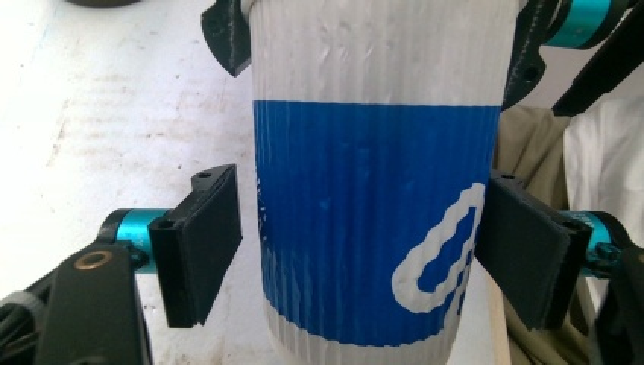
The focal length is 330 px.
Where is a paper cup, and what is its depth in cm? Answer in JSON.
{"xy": [378, 72], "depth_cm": 5.4}
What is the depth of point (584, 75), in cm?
42.1
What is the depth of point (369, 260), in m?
0.06
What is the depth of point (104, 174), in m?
0.20
